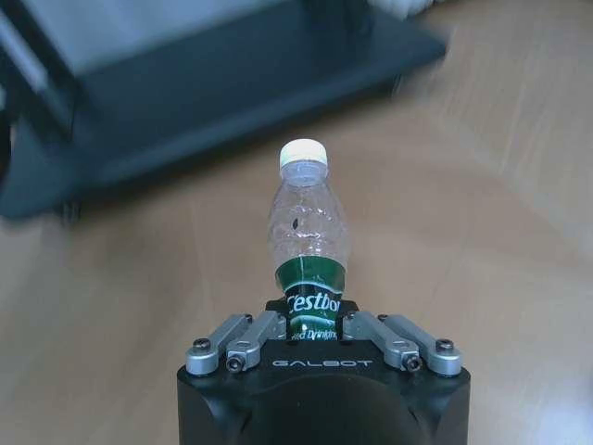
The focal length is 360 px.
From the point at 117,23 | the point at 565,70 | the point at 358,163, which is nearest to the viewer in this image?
the point at 358,163

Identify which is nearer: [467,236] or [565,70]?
[467,236]

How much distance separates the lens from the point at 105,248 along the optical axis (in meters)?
0.412

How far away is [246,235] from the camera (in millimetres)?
386

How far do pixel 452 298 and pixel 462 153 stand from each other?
7.26 inches

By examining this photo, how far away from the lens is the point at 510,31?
1.790 ft

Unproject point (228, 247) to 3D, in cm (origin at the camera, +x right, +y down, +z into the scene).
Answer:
(-6.6, 2.3, 38.0)

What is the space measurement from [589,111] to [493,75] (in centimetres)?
12.3

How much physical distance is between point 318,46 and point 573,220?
335 mm

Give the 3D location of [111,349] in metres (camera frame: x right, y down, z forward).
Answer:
(-0.164, 0.114, 0.327)

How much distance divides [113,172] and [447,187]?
0.348 metres

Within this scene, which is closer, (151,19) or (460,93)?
(460,93)

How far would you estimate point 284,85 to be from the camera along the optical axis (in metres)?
0.407

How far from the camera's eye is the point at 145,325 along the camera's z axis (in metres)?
0.336

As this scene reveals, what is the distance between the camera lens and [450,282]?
1.010 ft

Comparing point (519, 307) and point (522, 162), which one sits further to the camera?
point (522, 162)

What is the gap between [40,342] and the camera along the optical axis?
0.347 metres

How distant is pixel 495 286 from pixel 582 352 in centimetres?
7.0

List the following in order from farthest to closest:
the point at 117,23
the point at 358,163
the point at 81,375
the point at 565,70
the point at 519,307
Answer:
the point at 117,23
the point at 565,70
the point at 358,163
the point at 81,375
the point at 519,307

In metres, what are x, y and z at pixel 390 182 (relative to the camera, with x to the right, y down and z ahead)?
(0.108, -0.046, 0.395)

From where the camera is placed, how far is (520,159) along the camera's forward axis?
38.4 centimetres

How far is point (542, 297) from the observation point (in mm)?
285

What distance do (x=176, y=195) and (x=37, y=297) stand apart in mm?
184
